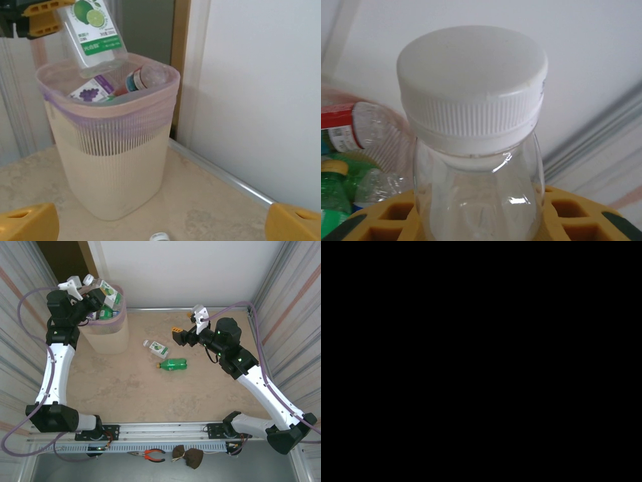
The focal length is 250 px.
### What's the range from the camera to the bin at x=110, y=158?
18.1 in

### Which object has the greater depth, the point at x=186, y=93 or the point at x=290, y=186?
the point at x=186, y=93

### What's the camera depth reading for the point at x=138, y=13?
31.2 in

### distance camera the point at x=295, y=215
3.1 in

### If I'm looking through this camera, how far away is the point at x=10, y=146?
29.6 in

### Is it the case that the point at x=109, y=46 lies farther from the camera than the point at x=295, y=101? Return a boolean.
false

